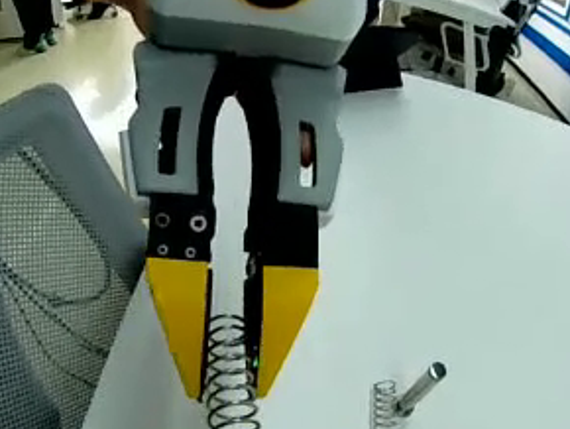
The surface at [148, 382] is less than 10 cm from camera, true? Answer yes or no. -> no
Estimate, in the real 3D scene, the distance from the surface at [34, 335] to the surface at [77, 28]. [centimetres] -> 381.1 cm
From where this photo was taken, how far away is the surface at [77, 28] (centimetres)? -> 316.5 cm
